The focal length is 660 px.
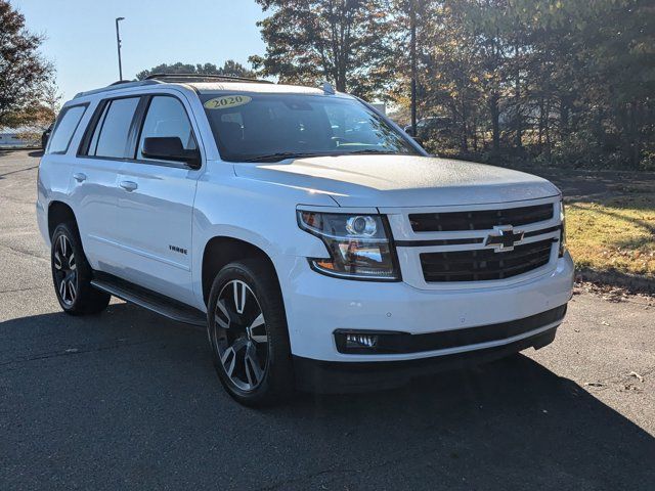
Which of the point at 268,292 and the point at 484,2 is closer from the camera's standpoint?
the point at 268,292

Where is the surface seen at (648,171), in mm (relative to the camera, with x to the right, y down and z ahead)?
(7931, -1834, 16234)

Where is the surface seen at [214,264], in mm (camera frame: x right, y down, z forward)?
(-745, 125, 4328)

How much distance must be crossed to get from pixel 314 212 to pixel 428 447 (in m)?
1.38

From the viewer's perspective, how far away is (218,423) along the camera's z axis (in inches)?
149

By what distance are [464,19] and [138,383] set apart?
993 centimetres

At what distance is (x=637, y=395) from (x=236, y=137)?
3.09 meters

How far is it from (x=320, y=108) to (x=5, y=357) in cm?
308

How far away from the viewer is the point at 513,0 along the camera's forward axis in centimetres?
918

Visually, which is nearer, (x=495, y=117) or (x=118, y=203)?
(x=118, y=203)

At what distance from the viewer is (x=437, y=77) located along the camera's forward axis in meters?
21.9

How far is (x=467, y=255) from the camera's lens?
11.4ft

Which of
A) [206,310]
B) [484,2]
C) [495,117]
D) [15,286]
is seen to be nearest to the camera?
[206,310]

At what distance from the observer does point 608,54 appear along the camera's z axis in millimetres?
15742

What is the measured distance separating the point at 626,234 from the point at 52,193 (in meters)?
7.02

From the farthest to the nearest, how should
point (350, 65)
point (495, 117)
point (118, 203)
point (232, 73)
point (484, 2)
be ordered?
point (232, 73)
point (350, 65)
point (495, 117)
point (484, 2)
point (118, 203)

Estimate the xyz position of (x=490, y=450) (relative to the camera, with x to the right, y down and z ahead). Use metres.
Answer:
(0.85, 1.07, 3.41)

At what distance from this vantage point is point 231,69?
75.7m

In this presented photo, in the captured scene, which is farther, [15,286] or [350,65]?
[350,65]

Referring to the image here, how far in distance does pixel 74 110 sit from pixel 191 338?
8.96 ft

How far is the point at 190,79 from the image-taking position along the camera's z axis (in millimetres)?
5438

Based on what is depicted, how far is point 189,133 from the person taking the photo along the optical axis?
4.66 m

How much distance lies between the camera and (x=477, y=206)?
11.5ft
